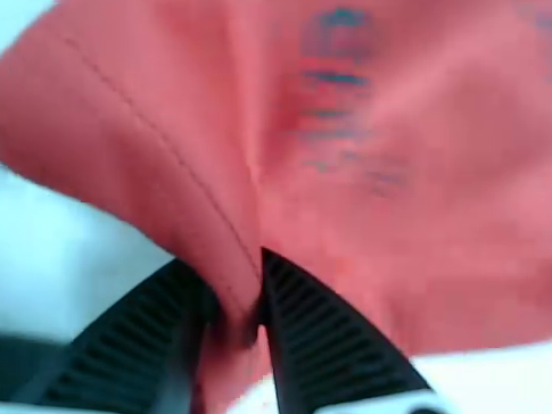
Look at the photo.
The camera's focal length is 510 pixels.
Q1. Estimate the camera's range to the surface at <82, 271>.
A1. 16.9 cm

Q2. Distance of the surface at <18, 355> from the lens?
A2. 17.3 cm

Q3. depth from camera for the surface at <0, 243>
A3. 16.0 cm

Q4. What distance separates the surface at <241, 304> from the camera?
A4. 12.4 cm

Q5. What's the camera's distance to the surface at <165, 297>?
A5. 10.7 cm

